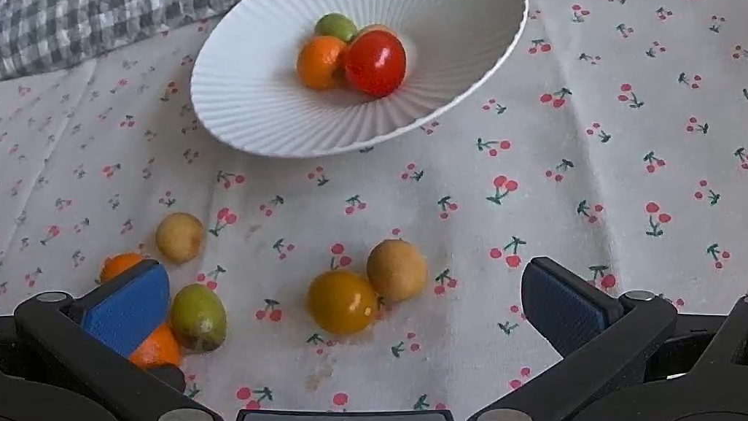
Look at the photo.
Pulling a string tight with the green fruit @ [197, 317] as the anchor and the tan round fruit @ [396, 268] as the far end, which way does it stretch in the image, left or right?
Right.
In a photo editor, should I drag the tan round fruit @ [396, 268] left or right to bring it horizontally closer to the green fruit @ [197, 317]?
Left.
